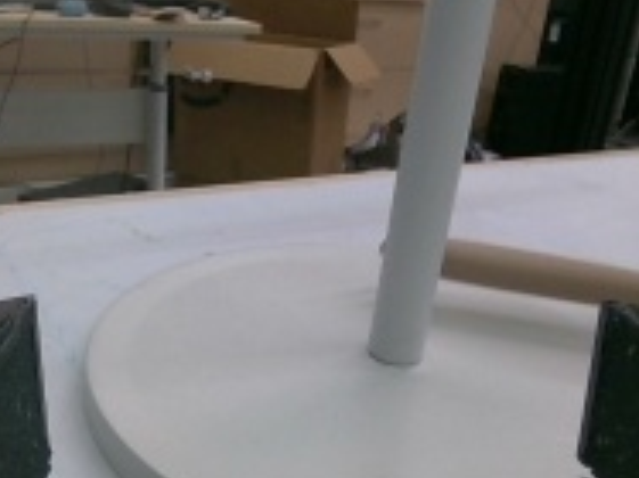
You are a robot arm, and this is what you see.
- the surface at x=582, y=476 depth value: 0.206 m
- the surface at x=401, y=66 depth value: 3.247 m
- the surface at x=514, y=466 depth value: 0.207 m
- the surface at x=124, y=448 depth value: 0.196 m
